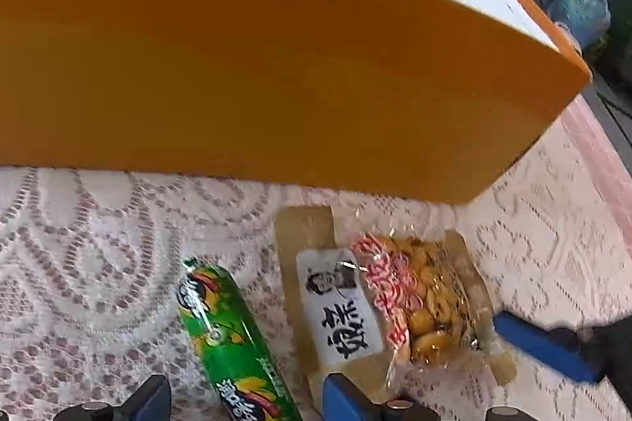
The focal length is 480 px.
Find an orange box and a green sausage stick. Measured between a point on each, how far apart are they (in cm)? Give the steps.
Orange box: pixel (219, 53), depth ≈ 15.5 cm
Green sausage stick: pixel (248, 379), depth ≈ 15.6 cm
Gap across the image ≈ 11.1 cm
Depth gap = 15.6 - 15.5 = 0.1 cm
Straight-line distance = √(gap across the image² + depth gap²) = √(11.1² + 0.1²) = 11.1 cm
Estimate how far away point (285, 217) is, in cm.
19.3
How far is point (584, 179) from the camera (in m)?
0.352
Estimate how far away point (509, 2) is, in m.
0.218
